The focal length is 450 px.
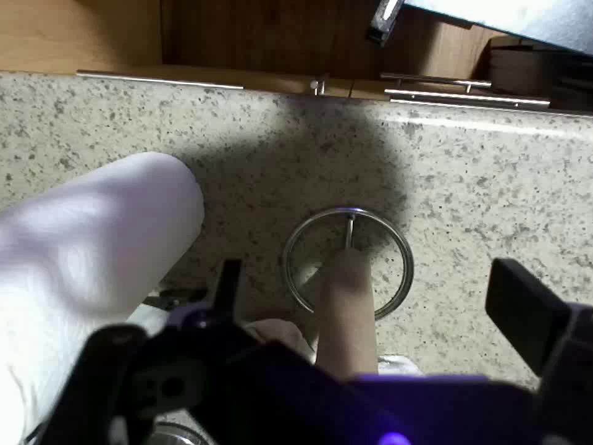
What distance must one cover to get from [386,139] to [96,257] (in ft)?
0.887

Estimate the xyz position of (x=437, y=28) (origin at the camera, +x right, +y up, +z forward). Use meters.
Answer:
(0.314, 0.433, 1.028)

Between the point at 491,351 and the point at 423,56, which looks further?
the point at 423,56

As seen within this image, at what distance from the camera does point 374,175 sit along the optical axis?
43.5cm

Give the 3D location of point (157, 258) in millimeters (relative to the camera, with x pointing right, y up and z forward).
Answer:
(-110, -28, 356)

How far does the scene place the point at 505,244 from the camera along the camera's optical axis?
1.445 ft

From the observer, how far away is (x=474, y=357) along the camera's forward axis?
0.488m

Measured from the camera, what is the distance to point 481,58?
1.032 metres

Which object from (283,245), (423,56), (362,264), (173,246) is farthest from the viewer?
(423,56)

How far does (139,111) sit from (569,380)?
436mm

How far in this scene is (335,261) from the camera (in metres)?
0.436

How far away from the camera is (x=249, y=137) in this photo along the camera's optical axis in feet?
1.440

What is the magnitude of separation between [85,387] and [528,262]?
44.2 centimetres

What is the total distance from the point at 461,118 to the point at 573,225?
0.469 ft

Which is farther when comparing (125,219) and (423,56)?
(423,56)

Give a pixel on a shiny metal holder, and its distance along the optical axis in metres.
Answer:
(350, 229), 0.453 metres

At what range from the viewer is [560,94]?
709 millimetres

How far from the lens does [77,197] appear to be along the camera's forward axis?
0.322 m
